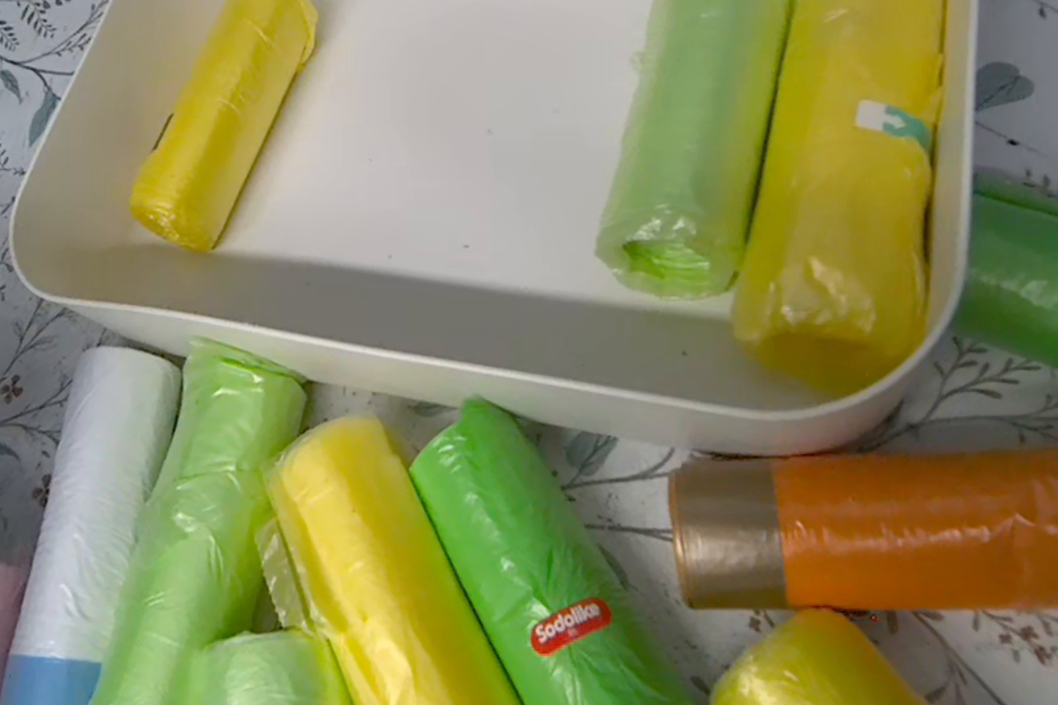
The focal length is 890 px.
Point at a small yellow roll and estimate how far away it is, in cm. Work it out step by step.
Location: (227, 108)
Endpoints: (182, 89), (269, 132)
Size in the image = √((269 − 182)² + (132 − 89)²) = 97 px
Actual size ≈ 4.4 cm
Distance from the camera = focal length × actual size ÷ size in the image = 890 × 4.4 ÷ 97 = 40.4 cm
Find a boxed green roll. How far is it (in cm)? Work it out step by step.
Location: (703, 95)
Endpoints: (636, 84), (769, 116)
Size in the image = √((769 − 636)² + (116 − 84)²) = 137 px
Actual size ≈ 4.8 cm
Distance from the camera = focal length × actual size ÷ size in the image = 890 × 4.8 ÷ 137 = 31.2 cm
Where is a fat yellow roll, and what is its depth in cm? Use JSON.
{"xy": [844, 149], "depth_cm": 29.0}
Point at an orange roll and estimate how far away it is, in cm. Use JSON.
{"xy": [1004, 526], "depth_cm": 23.9}
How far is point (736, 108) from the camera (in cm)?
31.8
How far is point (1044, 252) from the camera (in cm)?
26.6
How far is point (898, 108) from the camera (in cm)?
29.1
